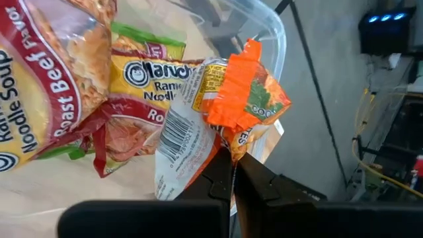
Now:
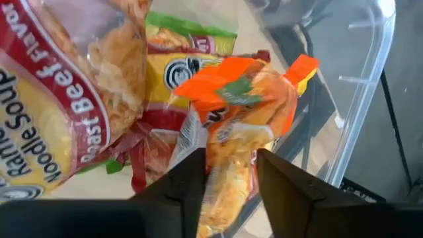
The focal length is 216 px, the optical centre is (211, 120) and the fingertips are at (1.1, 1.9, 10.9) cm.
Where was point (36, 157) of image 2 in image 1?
[17, 126]
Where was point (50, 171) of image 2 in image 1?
[27, 142]
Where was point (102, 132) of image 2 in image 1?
[75, 110]
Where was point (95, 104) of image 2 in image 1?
[70, 85]
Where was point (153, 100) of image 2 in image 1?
[114, 90]
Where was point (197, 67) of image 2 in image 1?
[150, 68]
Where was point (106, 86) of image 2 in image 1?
[79, 73]
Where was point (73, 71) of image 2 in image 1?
[54, 59]
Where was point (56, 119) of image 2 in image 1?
[37, 97]
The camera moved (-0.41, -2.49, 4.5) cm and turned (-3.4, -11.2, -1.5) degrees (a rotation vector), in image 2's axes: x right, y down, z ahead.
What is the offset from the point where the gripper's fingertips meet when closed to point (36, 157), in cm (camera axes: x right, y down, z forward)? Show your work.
In image 1: (17, 126)
Lens distortion: small
Without the rotation = (17, 126) rotated by (3.4, 11.2, 1.5) degrees = (83, 109)
Disparity in y = 109 - 157 = -48 px
Pixels from centre = 109 - 120 = -11 px
Depth = (focal length * move down - pixels from centre * move ahead) / disparity = (216 * (-2.49) - (-11) * 4.5) / (-48) = (-537.84 - (-49.5)) / (-48) = -488.34 / (-48) = 10.2 cm
Right of the camera = (x - centre x) * depth / focal length = (36 - 211) * 10.2 / 216 = -8.3 cm
Down from the camera = (y - centre y) * depth / focal length = (157 - 120) * 10.2 / 216 = 1.7 cm
Offset = (right, down, depth) - fingertips = (-8.3, 1.7, 10.2) - (1.1, 1.9, 10.9) = (-9.4, -0.2, -0.7) cm
Would the fingertips close on that exact spot? no
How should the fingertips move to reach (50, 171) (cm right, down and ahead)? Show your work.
In image 1: (27, 142)
Lens distortion: small
Without the rotation = (27, 142) rotated by (3.4, 11.2, 1.5) degrees = (90, 123)
Disparity in y = 123 - 171 = -48 px
Pixels from centre = 123 - 120 = 3 px
Depth = (focal length * move down - pixels from centre * move ahead) / disparity = (216 * (-2.49) - 3 * 4.5) / (-48) = (-537.84 - 13.5) / (-48) = -551.34 / (-48) = 11.5 cm
Right of the camera ≈ -8.7 cm
Down from the camera ≈ 2.8 cm
Offset = (right, down, depth) - fingertips = (-8.7, 2.8, 11.5) - (1.1, 1.9, 10.9) = (-9.8, 0.9, 0.6) cm
Would the fingertips close on that exact spot? no
